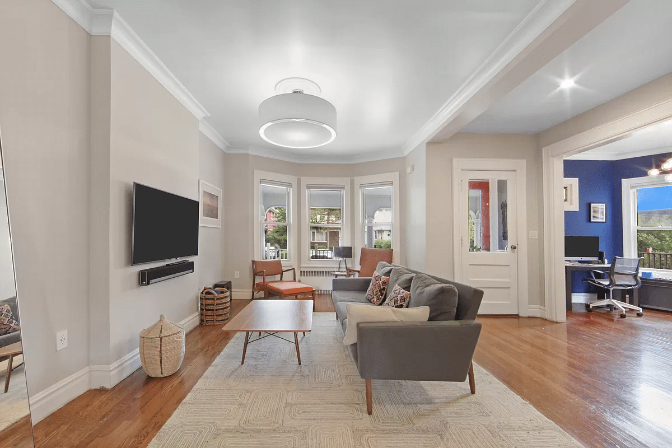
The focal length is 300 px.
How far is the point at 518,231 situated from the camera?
4367 millimetres

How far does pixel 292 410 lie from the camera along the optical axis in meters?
1.94

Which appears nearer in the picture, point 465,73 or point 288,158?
point 465,73

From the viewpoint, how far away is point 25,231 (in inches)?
67.7

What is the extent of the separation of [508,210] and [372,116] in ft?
7.91

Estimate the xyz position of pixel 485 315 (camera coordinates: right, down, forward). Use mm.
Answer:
(2166, 1324, 4367)

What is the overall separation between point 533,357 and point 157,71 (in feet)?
14.5

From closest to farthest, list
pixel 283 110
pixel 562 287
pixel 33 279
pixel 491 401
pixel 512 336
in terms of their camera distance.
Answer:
pixel 33 279 → pixel 491 401 → pixel 283 110 → pixel 512 336 → pixel 562 287

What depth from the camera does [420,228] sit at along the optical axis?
4625 millimetres

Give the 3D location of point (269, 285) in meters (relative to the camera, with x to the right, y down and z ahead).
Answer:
(-0.99, 0.92, 4.51)

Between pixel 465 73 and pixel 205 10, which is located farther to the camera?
pixel 465 73

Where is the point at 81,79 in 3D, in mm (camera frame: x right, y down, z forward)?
(-1795, -1021, 2131)

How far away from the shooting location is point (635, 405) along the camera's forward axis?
2.06 meters

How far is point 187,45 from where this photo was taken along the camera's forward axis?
2471 millimetres

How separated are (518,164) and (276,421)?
4.46m

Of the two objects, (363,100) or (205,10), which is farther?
(363,100)

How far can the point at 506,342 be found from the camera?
3.26 metres

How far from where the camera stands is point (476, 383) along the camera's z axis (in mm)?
2342

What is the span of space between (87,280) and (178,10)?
201cm

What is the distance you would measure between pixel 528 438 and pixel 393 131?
152 inches

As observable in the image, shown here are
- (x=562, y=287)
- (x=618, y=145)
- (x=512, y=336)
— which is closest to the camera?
(x=512, y=336)

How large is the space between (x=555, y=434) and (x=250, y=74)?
356 centimetres

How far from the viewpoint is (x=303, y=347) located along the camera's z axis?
3014mm
